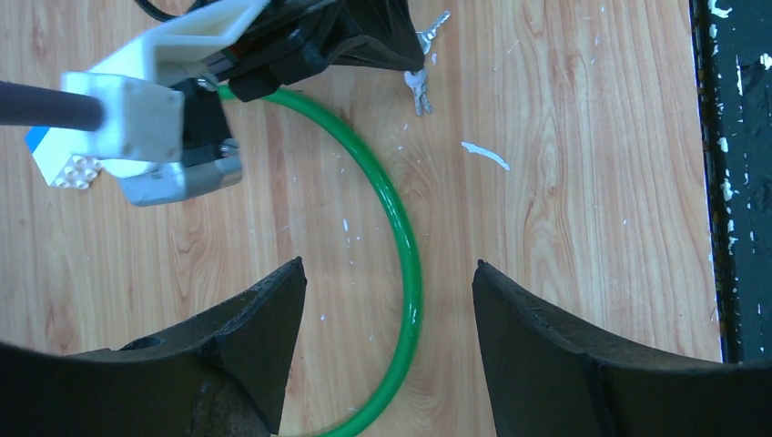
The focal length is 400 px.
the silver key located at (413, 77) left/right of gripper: right
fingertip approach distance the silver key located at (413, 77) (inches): 6.0
